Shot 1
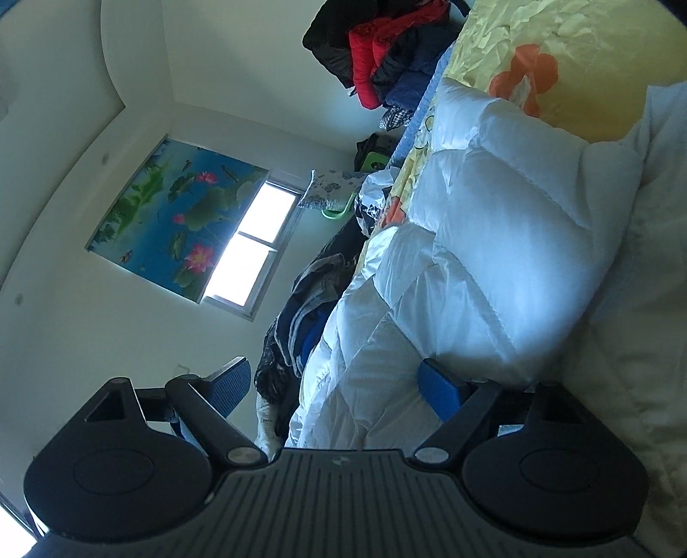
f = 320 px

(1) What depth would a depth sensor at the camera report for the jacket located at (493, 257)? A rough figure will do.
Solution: 4in
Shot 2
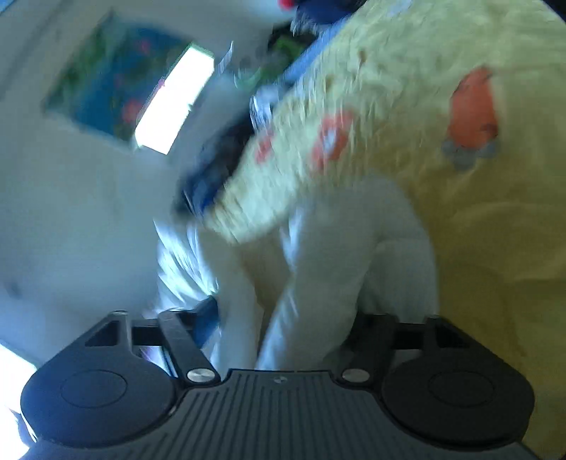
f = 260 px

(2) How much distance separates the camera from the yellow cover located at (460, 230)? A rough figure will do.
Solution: 5in
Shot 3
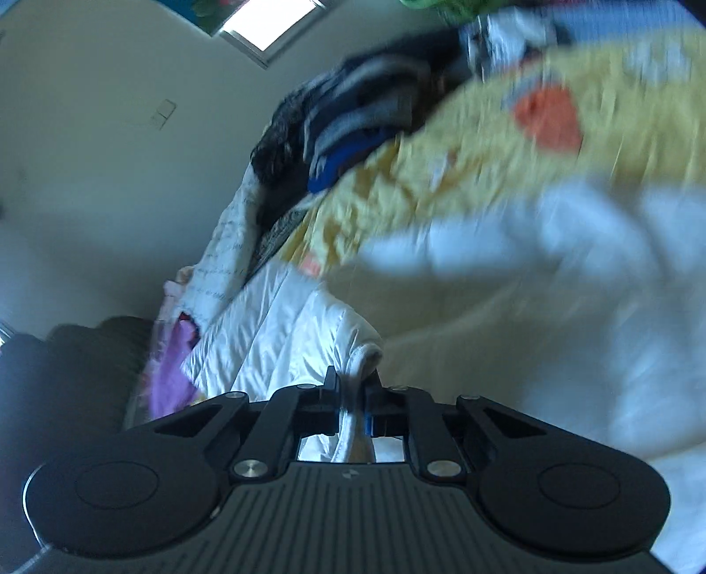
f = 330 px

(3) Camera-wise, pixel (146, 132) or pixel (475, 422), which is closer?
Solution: pixel (475, 422)
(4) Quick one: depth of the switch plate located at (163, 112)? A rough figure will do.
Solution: 58in
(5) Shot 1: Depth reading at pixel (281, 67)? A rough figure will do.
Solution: 79in
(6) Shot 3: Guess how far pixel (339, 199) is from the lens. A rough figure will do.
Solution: 18in
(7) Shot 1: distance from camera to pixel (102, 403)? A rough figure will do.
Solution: 3in
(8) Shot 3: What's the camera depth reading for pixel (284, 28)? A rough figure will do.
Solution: 56in
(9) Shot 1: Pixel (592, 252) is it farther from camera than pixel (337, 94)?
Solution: nope
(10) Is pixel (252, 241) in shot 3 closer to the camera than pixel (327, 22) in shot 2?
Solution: yep
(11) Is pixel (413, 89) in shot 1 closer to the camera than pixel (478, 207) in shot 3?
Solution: nope
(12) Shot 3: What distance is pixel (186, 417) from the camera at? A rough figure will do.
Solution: 3in
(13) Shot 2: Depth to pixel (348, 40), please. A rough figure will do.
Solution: 16in
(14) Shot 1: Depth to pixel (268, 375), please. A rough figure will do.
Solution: 39in
